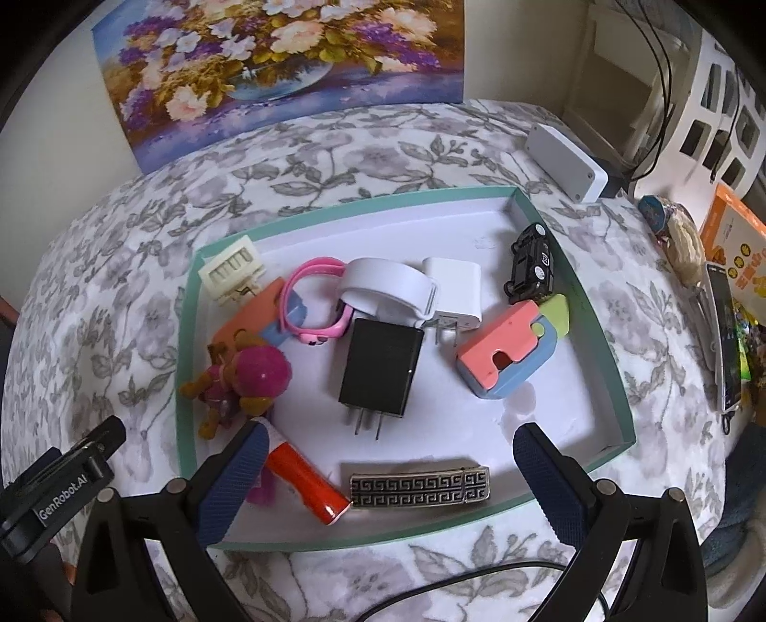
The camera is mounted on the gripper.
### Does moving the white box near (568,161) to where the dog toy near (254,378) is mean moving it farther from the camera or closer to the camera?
closer

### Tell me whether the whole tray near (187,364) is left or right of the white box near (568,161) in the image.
left

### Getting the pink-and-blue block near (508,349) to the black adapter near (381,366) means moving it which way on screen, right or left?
left

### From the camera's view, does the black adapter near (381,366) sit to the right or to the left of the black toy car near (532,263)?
left

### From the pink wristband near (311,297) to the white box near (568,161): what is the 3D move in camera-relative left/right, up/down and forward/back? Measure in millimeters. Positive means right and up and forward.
256, 165, 24

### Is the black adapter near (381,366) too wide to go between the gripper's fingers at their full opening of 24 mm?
Yes.

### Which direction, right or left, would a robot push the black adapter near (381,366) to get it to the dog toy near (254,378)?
left

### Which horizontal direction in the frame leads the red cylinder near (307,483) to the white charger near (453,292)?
right

